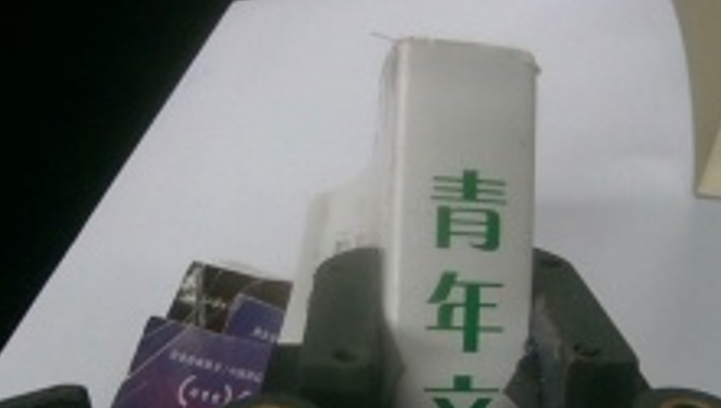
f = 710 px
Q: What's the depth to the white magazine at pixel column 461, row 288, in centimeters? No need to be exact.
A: About 9 centimeters.
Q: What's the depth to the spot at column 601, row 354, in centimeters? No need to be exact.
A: About 7 centimeters.
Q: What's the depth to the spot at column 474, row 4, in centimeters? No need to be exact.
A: About 41 centimeters.
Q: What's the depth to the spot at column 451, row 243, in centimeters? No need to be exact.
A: About 9 centimeters.
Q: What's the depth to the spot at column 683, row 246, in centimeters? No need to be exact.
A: About 25 centimeters.
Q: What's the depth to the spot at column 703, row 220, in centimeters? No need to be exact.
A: About 26 centimeters.
